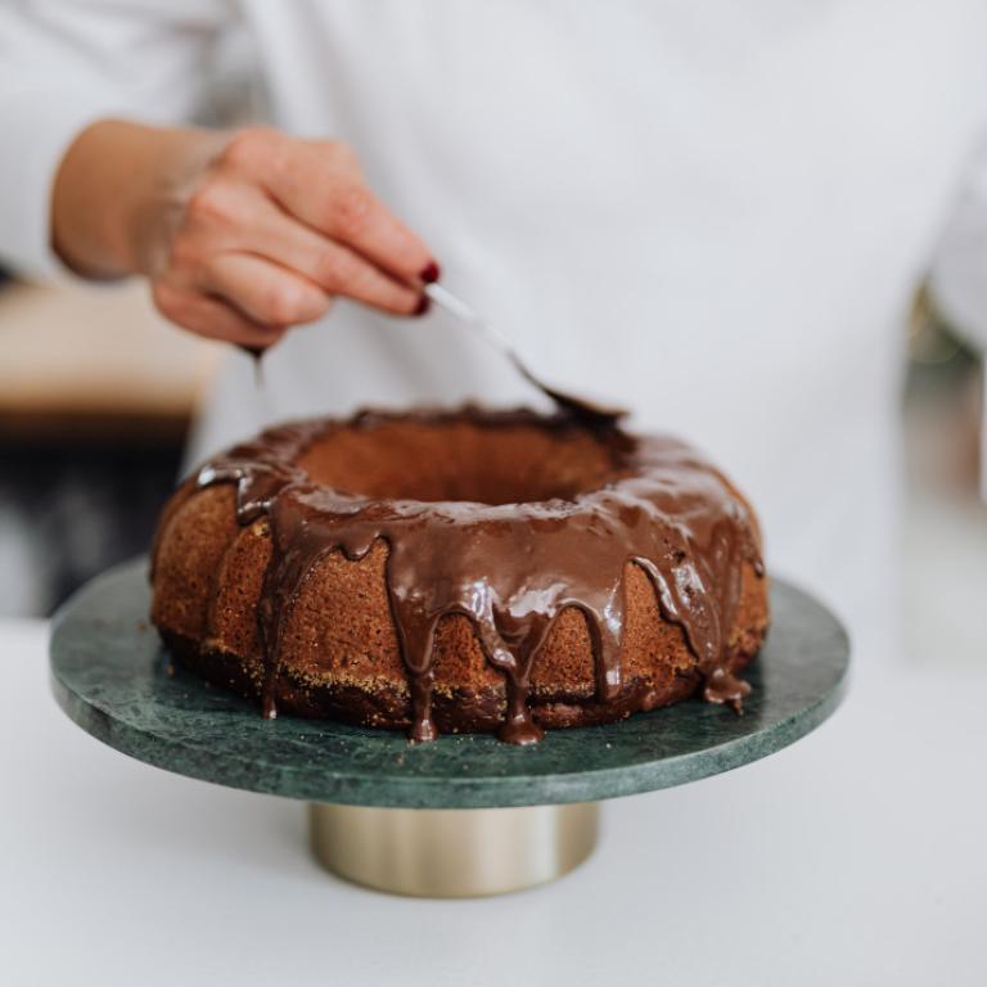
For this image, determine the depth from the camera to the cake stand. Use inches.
26.7 in
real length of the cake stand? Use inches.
10.6 in
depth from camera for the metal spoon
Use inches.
34.0 in
